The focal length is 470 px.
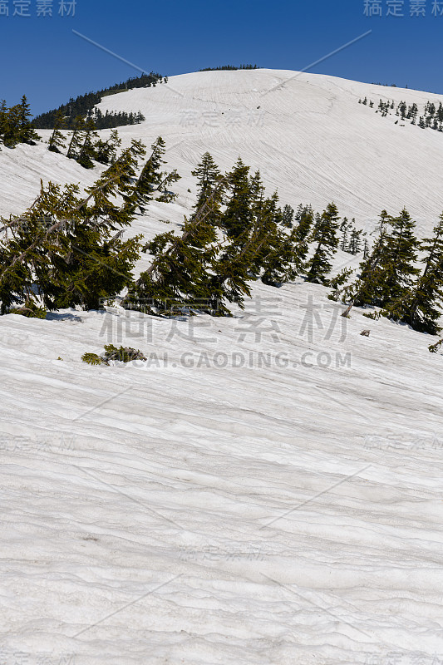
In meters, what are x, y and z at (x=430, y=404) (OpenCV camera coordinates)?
(6.89, 2.37, 15.62)

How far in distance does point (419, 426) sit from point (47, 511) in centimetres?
992

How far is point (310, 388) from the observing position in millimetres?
14320

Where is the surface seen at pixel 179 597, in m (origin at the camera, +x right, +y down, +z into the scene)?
(-0.35, 2.22, 3.96)

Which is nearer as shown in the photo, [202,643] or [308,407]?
[202,643]

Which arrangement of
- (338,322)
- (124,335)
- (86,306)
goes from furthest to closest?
(338,322) → (86,306) → (124,335)

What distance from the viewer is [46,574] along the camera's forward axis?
12.7 ft

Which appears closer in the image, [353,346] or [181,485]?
[181,485]

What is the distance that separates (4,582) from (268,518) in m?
3.10

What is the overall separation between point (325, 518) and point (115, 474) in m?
2.81

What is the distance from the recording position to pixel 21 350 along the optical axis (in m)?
12.0

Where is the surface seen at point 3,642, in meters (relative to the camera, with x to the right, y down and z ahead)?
(-1.45, 2.07, 3.15)

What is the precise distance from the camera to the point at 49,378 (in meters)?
10.2

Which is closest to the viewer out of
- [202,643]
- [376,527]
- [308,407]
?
[202,643]

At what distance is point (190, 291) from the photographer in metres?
23.1

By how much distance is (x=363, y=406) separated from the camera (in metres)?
13.4

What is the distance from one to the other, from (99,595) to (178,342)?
13.4m

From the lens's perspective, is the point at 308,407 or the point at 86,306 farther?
the point at 86,306

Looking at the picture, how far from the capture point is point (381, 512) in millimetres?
6559

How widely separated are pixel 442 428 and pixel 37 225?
14.2m

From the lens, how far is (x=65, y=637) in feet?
10.9

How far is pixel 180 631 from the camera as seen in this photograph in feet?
11.9

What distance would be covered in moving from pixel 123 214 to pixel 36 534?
17142 mm
